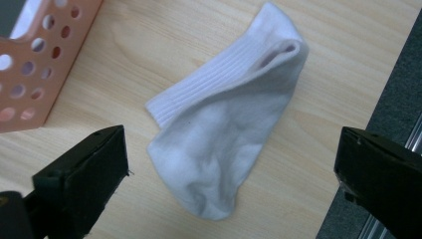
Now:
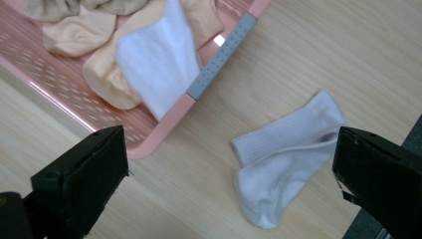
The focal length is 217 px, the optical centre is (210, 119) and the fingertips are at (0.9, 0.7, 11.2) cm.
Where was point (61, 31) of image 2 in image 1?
out of view
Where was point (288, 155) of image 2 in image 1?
[216, 107]
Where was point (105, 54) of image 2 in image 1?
out of view
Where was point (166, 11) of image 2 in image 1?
out of view
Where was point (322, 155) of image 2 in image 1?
[275, 98]
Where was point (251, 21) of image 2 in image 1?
out of view
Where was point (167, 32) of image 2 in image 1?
out of view
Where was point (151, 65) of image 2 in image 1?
out of view
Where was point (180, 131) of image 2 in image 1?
[72, 107]
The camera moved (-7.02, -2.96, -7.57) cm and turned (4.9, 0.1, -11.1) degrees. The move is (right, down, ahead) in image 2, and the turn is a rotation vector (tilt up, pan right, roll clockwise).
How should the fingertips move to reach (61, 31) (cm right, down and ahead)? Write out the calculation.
Same point in image 1: out of view, so can't triangulate
Estimated depth ≈ 24.0 cm
Right of the camera ≈ -16.7 cm
Down from the camera ≈ -9.8 cm
From the fingertips = (right, down, depth) - fingertips = (-16.7, -9.8, 24.0) - (0.9, 0.7, 11.2) = (-17.6, -10.5, 12.8) cm
If I closed now, would that point be between the fingertips? no
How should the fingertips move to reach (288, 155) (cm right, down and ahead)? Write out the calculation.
Same point in image 1: (216, 107)
Lens distortion: small
Corrected for the turn = (216, 107) rotated by (-4.9, -0.1, 11.1) degrees = (216, 127)
Disparity in x = 216 - 288 = -72 px
Pixels from centre = 216 - 210 = 6 px
Depth = (focal length · move right - pixels from centre · move ahead) / disparity = (217 · (-7.02) - 6 · (-7.57)) / (-72) = (-1523.34 - (-45.42)) / (-72) = -1477.92 / (-72) = 20.5 cm
Right of the camera = (x - centre x) · depth / focal length = (288 - 210) · 20.5 / 217 = 7.4 cm
Down from the camera = (y - centre y) · depth / focal length = (155 - 119) · 20.5 / 217 = 3.4 cm
From the fingertips = (right, down, depth) - fingertips = (7.4, 3.4, 20.5) - (0.9, 0.7, 11.2) = (6.5, 2.7, 9.3) cm
If I closed now, would that point be between the fingertips? no
